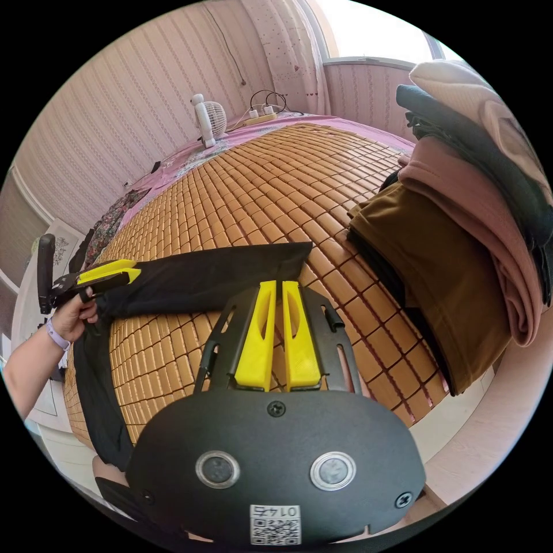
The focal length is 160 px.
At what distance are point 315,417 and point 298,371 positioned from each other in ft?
0.071

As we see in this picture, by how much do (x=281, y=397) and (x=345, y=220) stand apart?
215 mm

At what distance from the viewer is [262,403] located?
0.146 ft

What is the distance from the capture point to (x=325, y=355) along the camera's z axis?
66mm

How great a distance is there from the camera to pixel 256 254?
0.659 ft

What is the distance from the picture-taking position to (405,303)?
0.130 m

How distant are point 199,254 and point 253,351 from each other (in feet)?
0.648

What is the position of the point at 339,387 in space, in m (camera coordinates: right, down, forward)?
(0.025, 0.042, 0.053)

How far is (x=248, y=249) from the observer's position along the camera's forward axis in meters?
0.206

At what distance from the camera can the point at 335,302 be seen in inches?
6.19

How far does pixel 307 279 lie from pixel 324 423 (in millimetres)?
147

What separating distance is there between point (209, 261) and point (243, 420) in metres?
0.204

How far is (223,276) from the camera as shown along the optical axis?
7.92 inches

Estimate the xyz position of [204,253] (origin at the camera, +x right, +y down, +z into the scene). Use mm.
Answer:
(-102, -40, 221)

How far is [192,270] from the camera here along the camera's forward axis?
21.6 cm

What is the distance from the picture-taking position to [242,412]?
1.65 inches

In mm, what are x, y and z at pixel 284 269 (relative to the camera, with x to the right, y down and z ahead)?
(12, -14, 184)
